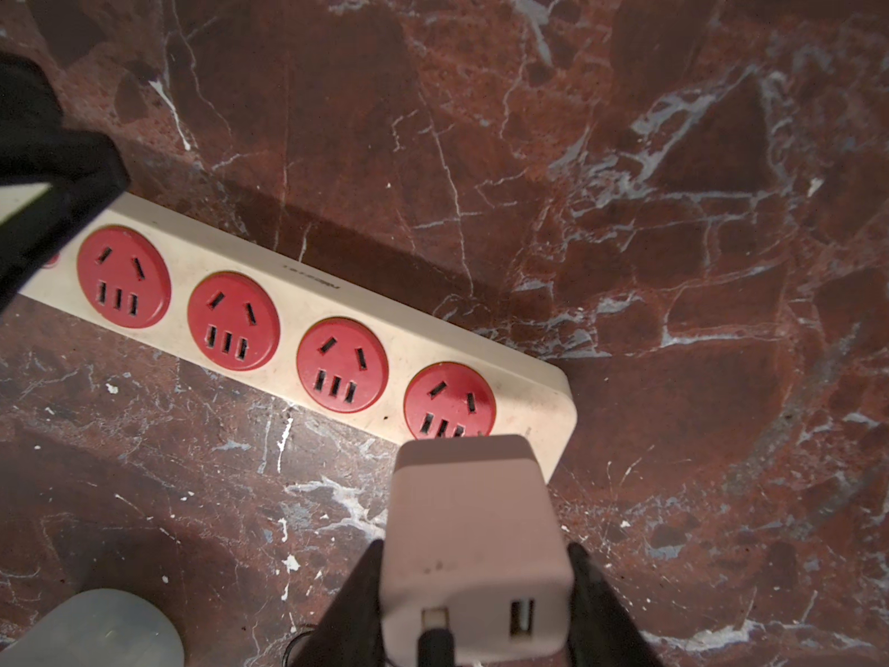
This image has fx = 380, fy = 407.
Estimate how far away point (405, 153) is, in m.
0.155
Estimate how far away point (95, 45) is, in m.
0.154
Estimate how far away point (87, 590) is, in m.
0.234
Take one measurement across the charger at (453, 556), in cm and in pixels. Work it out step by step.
Actual span ≈ 3.9 cm
Edge pixels: (382, 560), (567, 550)
Span in pixels = √((567 - 382)² + (560 - 550)²) = 185 px
